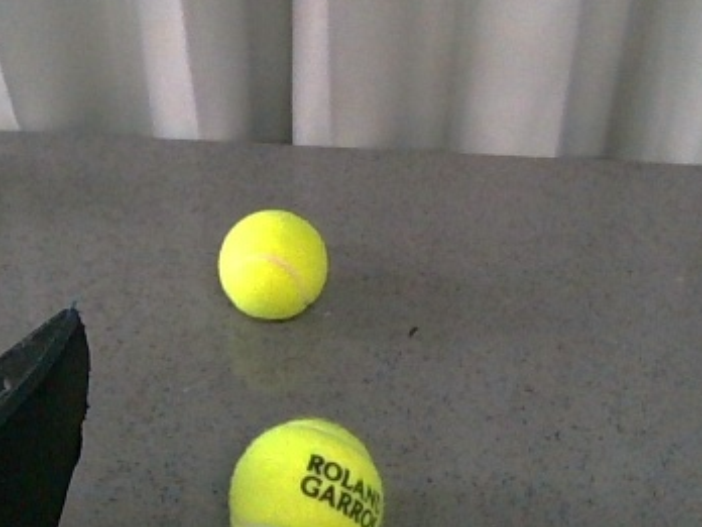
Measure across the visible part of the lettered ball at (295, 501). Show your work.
True span ≈ 6.5 cm
Endpoints: (230, 501), (382, 501)
Apparent span = 382 - 230 = 152 px
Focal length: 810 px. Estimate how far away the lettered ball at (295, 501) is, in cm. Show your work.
Depth = focal length * true span / apparent span = 810 * 6.5 / 152 = 34.6 cm
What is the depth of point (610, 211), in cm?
64.3
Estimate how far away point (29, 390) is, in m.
0.083
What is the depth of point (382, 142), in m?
0.729
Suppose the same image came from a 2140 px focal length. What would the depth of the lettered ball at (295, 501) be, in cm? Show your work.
Depth = focal length * true span / apparent span = 2140 * 6.5 / 152 = 91.5 cm
